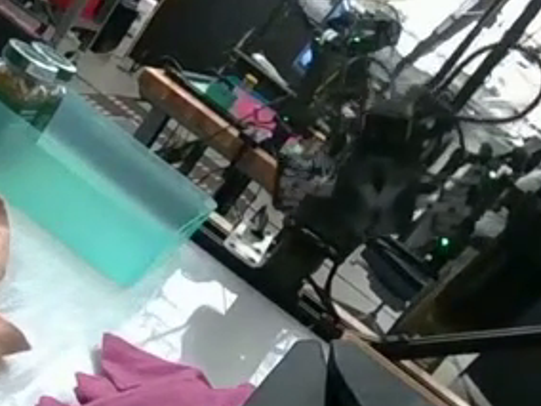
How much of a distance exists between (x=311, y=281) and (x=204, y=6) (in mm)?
4485

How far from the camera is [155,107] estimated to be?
1.76 meters

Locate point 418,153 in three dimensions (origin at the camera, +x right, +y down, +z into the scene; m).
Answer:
(0.135, -0.044, 0.571)

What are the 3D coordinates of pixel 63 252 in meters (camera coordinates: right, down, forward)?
(-0.172, 0.042, 0.514)

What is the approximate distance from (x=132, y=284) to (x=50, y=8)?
443.5 centimetres

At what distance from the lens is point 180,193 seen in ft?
2.32

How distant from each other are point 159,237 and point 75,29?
180.93 inches

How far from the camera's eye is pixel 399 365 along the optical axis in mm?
751

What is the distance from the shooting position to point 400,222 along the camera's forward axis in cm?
55.4

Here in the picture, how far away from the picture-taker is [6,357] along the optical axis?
353 mm

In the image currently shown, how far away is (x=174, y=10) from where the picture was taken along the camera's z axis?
4958 millimetres

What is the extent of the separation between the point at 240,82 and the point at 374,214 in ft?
5.42

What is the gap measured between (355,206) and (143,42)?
4.76 metres

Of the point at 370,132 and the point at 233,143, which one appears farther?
the point at 233,143

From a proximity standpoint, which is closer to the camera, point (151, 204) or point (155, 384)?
point (155, 384)

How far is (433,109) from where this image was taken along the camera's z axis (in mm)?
602

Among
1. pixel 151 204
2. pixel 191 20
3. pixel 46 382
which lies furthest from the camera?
pixel 191 20

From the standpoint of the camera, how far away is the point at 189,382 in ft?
1.26

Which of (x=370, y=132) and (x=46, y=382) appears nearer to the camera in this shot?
(x=46, y=382)

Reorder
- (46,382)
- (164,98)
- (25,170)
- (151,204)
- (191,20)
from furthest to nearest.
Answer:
(191,20), (164,98), (151,204), (25,170), (46,382)

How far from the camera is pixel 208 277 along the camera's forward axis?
67.1cm

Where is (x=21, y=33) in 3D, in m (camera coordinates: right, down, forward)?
(-1.328, -0.899, 3.390)

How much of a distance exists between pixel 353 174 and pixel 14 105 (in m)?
0.30
